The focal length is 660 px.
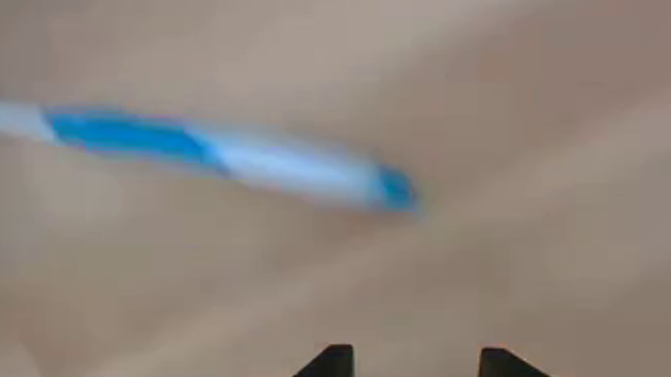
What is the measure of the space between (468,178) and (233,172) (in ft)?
0.249

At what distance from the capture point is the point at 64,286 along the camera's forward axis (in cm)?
22.3

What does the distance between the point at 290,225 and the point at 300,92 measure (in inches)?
1.68

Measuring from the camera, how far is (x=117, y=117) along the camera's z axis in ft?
0.725

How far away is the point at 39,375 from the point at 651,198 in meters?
0.212

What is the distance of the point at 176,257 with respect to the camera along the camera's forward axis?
22.0cm

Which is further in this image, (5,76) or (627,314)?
(5,76)

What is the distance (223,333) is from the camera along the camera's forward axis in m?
0.218

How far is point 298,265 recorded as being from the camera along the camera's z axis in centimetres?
21.6

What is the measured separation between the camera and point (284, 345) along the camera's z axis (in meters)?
0.216

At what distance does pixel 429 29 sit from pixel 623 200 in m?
0.082

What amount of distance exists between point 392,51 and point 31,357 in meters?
0.159

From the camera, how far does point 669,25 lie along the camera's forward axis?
206 millimetres

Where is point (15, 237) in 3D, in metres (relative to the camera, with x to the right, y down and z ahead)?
(-0.108, 0.017, 0.225)

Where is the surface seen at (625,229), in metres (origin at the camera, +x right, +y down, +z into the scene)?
(0.092, 0.013, 0.206)

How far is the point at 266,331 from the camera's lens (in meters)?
0.217

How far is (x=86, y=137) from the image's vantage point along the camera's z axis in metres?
0.221

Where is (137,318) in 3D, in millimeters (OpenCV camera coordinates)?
(-67, 44, 221)

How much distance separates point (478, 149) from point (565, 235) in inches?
1.54
